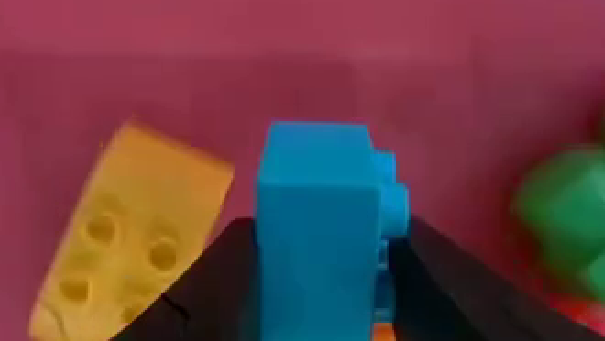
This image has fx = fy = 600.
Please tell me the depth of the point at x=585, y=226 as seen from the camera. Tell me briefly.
Roughly 15 cm from the viewpoint.
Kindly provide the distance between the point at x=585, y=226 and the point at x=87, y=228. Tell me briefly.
Around 13 cm, point to point.
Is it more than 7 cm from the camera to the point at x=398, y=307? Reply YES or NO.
YES
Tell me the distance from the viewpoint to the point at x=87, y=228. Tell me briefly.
15 cm or so.
